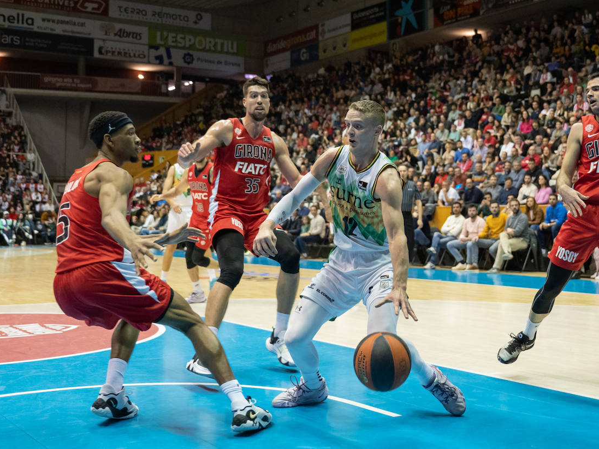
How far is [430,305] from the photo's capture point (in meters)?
8.51

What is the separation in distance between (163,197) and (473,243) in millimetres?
7585

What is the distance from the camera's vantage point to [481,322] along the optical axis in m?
7.15

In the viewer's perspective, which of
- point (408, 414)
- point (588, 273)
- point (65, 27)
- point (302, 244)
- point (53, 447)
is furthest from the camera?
point (65, 27)

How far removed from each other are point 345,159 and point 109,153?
1.37 meters

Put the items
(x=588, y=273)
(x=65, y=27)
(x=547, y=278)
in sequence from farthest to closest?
(x=65, y=27), (x=588, y=273), (x=547, y=278)

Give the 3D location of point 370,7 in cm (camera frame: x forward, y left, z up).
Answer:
(2779, -296, 903)

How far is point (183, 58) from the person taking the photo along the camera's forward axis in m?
35.9

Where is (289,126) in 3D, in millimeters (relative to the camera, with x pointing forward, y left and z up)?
(27811, 401, 4053)

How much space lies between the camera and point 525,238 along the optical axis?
13.5 m

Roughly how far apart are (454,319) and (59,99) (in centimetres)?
3291

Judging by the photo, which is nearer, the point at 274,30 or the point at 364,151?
the point at 364,151

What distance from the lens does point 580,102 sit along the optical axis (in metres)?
15.7

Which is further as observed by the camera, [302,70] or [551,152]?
[302,70]

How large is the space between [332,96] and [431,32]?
4893mm

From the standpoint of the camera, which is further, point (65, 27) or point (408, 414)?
point (65, 27)

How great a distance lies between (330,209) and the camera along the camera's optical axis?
471 centimetres

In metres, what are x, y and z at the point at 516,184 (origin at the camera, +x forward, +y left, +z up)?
(14.47, -4.76, 0.89)

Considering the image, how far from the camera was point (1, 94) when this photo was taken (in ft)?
108

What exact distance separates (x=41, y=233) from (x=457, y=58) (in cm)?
1702

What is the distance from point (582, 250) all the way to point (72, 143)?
35.5 m

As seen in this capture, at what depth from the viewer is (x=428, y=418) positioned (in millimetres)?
3807

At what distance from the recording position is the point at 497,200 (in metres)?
14.6
